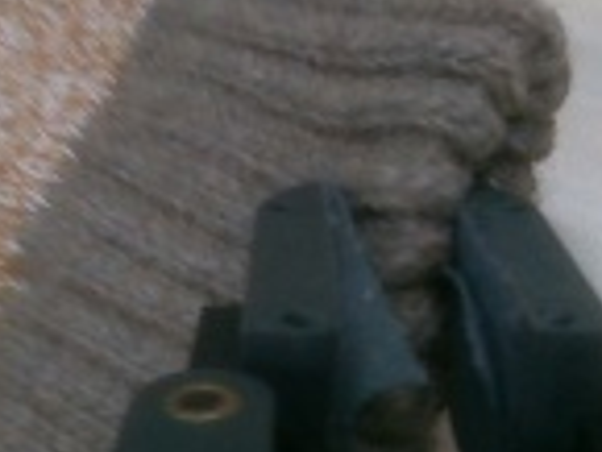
Prompt: Figure out whether the brown cuff at (x=342, y=114) or pixel (x=359, y=308) is nearer the camera.
Response: pixel (x=359, y=308)

Prompt: Distance of pixel (x=201, y=172) from the lens, in m? Roughly is fine.
Response: 0.12 m

Prompt: How far does pixel (x=533, y=329) lie from the point of view of this shot, in m? Roughly is fine.
Response: 0.07 m

Prompt: Compute the depth of pixel (x=64, y=267) in camera coordinates. Give it in m. Roughly is fine.
Response: 0.13 m

Prompt: Let me know the depth of pixel (x=491, y=60). Give it in m. Roughly is fine.
Response: 0.10 m

Prompt: In this picture, how far from the camera is pixel (x=110, y=68), in m? Roughly is fine.
Response: 0.15 m

Prompt: the depth at pixel (x=130, y=126), in m? Roughly is fine.
Response: 0.14 m

Prompt: What is the distance between pixel (x=359, y=308) and the brown cuff at (x=342, y=114), measured point to point, in m? Roughly is fine.
Response: 0.03 m

